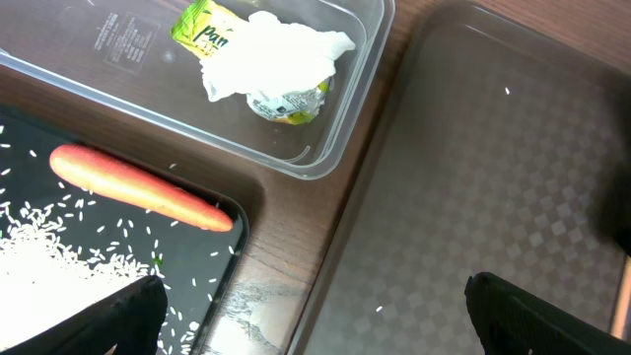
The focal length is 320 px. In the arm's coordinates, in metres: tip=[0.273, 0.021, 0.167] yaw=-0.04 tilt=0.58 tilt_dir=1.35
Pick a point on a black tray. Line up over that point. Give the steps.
Black tray: at (187, 246)
Spot straight below the gripper: (292, 242)
Error right in the picture ≈ -0.084 m
Error up in the picture ≈ -0.002 m
Picture right, in the arm's axes = (cos(yaw), sin(yaw)) = (cos(-0.04), sin(-0.04)) = (0.999, -0.040)
Picture up, in the arm's axes = (-sin(yaw), cos(yaw)) = (0.040, 0.999)
Move = error right × picture right + error up × picture up = -0.084 × (0.999, -0.040) + (-0.002) × (0.040, 0.999) = (-0.084, 0.001) m
Goal = tip + move = (0.273, 0.021) + (-0.084, 0.001) = (0.189, 0.022) m
Length of the move = √((-0.084)² + 0.001²) = 0.084 m
Lined up before the move (within 0.02 m)? 0.084 ≥ 0.02, so no
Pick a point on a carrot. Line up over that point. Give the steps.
Carrot: at (95, 172)
Spot straight below the gripper: (292, 242)
Error right in the picture ≈ -0.144 m
Error up in the picture ≈ 0.052 m
Picture right, in the arm's axes = (cos(yaw), sin(yaw)) = (cos(-0.04), sin(-0.04)) = (0.999, -0.040)
Picture up, in the arm's axes = (-sin(yaw), cos(yaw)) = (0.040, 0.999)
Move = error right × picture right + error up × picture up = -0.144 × (0.999, -0.040) + 0.052 × (0.040, 0.999) = (-0.142, 0.058) m
Goal = tip + move = (0.273, 0.021) + (-0.142, 0.058) = (0.131, 0.079) m
Length of the move = √((-0.142)² + 0.058²) = 0.153 m
Lined up before the move (within 0.02 m)? 0.153 ≥ 0.02, so no
